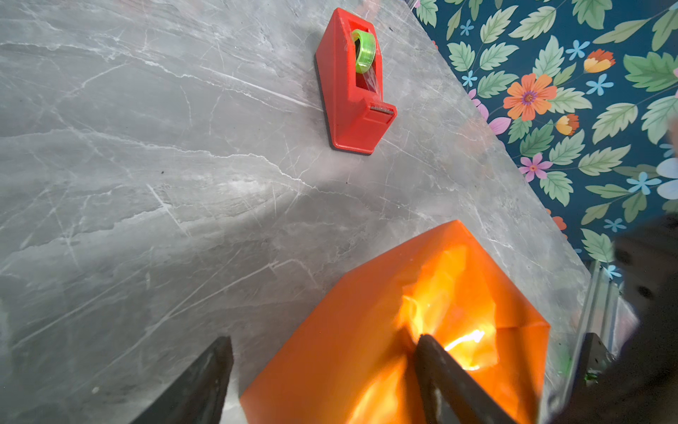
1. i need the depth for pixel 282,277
about 8.3 in
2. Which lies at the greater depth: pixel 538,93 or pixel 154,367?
pixel 538,93
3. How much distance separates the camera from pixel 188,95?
about 9.2 in
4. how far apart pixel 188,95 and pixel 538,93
about 26.4 in
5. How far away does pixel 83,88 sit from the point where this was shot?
about 7.7 in
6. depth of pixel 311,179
about 10.3 in
